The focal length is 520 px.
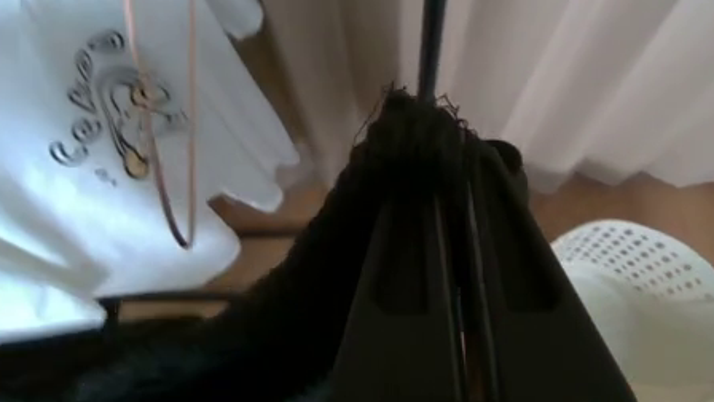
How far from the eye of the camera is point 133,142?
689 mm

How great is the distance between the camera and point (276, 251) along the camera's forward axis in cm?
140.6

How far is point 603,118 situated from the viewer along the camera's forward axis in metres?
1.00

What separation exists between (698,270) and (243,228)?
1.09m

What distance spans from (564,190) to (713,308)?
0.51 metres

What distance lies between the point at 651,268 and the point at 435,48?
37.17 inches

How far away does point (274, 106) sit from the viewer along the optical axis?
3.165 ft

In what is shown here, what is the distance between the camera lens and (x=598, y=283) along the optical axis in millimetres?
1302

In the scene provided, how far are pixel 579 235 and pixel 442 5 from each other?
2.646ft

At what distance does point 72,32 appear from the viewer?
1.796ft

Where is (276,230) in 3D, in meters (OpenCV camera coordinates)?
(-0.210, 0.077, 1.432)

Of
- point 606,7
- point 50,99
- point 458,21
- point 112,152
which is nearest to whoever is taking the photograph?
point 50,99

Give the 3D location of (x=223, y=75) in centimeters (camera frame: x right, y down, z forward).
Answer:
(-18.8, -18.0, 76.0)

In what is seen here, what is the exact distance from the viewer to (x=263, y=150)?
95.3 cm

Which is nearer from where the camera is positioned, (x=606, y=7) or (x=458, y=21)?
(x=606, y=7)

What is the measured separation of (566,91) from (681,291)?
52.5 centimetres

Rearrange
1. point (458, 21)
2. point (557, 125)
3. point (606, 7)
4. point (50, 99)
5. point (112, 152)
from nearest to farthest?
point (50, 99), point (112, 152), point (606, 7), point (458, 21), point (557, 125)

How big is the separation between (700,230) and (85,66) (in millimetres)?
1471

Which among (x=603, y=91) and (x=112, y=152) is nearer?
(x=112, y=152)

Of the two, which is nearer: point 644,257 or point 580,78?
point 580,78

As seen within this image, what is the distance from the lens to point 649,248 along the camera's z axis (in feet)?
3.58

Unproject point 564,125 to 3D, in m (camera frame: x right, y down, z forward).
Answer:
(0.444, -0.161, 1.072)

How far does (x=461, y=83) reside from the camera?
102.0cm
